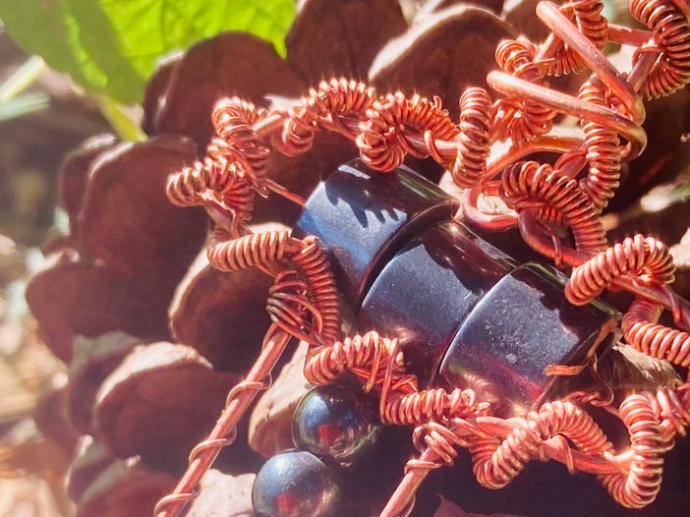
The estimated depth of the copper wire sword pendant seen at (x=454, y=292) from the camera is 15.2 cm.
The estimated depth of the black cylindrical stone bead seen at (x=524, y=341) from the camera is 14.8 cm.
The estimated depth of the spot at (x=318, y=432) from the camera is 15.2 cm.
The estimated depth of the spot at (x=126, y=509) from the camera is 17.5 cm.
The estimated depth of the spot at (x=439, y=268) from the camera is 15.3 cm.
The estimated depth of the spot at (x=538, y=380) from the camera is 14.7 cm.
